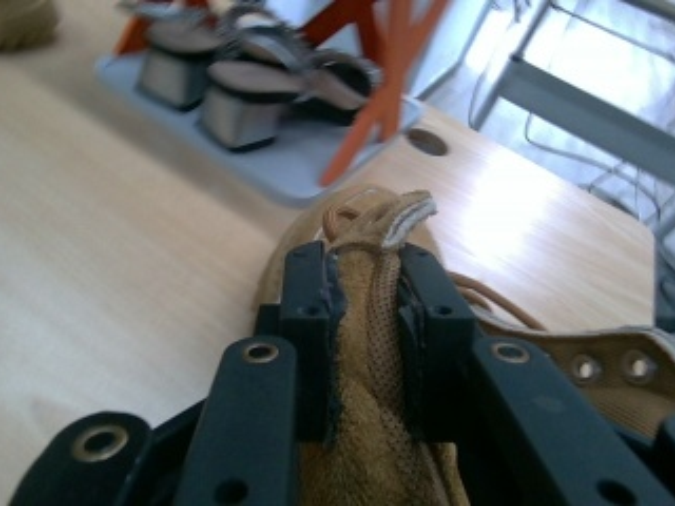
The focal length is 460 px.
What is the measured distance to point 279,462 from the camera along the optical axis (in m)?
0.050

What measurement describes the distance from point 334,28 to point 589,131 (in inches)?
55.81

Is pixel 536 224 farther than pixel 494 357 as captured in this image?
Yes

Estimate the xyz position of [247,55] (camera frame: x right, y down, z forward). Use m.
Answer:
(-0.075, -0.165, 0.379)

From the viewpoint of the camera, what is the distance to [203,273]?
0.286 meters

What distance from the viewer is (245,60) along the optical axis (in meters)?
0.378

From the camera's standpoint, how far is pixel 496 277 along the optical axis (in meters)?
0.371

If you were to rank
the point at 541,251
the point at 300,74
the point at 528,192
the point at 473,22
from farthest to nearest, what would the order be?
the point at 473,22
the point at 528,192
the point at 541,251
the point at 300,74

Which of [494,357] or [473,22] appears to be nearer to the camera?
[494,357]

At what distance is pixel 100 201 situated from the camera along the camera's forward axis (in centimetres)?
30.0

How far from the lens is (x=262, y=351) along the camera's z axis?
0.239 ft

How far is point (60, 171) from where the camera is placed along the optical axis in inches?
12.11

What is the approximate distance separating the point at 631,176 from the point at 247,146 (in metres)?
2.299

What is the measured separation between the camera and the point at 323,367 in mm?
78

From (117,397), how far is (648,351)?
21.7 cm

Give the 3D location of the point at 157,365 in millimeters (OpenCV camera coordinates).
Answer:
(-95, 59, 236)

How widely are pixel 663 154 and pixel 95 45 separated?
1724 millimetres

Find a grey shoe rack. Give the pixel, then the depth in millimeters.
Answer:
(315, 148), 404 millimeters
